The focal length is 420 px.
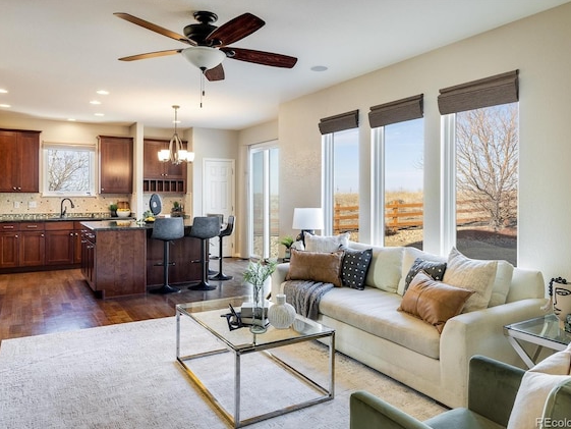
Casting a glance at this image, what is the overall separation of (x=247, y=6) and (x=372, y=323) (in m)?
2.54

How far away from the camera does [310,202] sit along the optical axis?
582cm

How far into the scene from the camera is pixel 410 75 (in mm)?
4357

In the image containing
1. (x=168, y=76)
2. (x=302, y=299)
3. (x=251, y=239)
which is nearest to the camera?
(x=302, y=299)

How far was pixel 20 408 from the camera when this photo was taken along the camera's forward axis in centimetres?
258

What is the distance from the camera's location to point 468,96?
376cm

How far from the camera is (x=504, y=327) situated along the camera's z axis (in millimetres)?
2716

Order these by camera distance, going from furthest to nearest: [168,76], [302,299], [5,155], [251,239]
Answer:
[251,239] > [5,155] > [168,76] > [302,299]

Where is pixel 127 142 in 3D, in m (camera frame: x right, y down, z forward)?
(-3.20, -1.47, 8.50)

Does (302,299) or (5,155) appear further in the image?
(5,155)

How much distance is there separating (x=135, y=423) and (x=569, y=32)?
393cm

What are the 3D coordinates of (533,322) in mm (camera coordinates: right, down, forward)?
(1603, 697, 2769)

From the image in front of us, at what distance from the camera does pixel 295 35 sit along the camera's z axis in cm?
373

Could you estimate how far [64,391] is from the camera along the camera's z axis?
281 cm

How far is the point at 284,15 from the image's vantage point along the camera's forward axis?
334 centimetres

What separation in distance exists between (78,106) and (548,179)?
21.2 feet

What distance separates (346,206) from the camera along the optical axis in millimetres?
5355

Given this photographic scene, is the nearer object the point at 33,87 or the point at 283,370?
the point at 283,370

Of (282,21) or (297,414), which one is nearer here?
(297,414)

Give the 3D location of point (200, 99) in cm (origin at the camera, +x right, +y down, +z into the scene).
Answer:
(-127, -170, 623)

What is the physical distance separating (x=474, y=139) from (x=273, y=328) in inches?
99.5

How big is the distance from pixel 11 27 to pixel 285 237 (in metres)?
3.87

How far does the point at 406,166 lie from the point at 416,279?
1651 millimetres
